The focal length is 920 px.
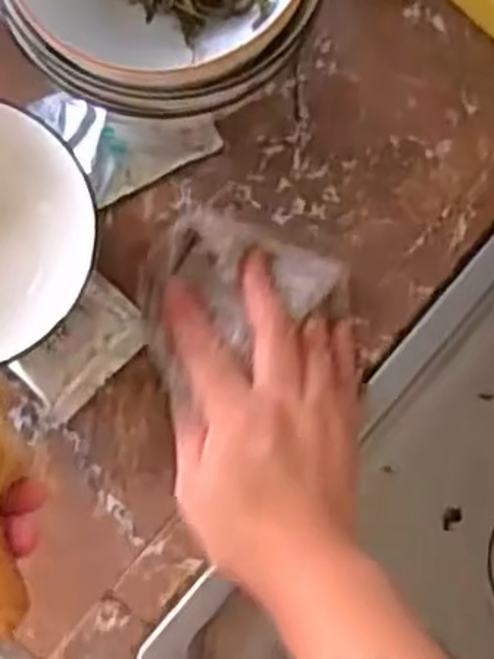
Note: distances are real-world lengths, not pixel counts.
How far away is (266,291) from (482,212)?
132 mm

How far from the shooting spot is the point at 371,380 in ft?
1.559

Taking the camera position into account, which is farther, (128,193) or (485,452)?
(485,452)

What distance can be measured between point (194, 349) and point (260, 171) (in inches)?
4.39

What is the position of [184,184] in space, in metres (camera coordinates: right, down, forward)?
(-0.033, -0.077, 0.488)

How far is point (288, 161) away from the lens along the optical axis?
1.621 feet

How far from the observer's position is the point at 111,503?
0.468 m

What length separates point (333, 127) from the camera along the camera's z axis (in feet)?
1.634

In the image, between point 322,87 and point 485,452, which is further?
point 485,452

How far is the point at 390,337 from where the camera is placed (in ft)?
1.593

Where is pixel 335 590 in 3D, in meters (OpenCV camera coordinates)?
(0.035, 0.104, 0.371)

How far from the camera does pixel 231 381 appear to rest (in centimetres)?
44.0

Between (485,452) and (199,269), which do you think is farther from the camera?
(485,452)

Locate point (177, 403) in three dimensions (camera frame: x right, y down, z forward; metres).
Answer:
(-0.034, 0.036, 0.452)

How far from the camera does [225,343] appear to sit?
17.43 inches

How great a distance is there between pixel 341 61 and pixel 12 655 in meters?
0.353

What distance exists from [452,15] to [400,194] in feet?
0.348

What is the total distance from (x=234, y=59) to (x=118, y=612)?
27.1 centimetres

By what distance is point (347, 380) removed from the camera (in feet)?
1.498

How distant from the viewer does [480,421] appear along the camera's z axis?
72.8 centimetres

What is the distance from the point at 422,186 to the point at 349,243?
0.168ft
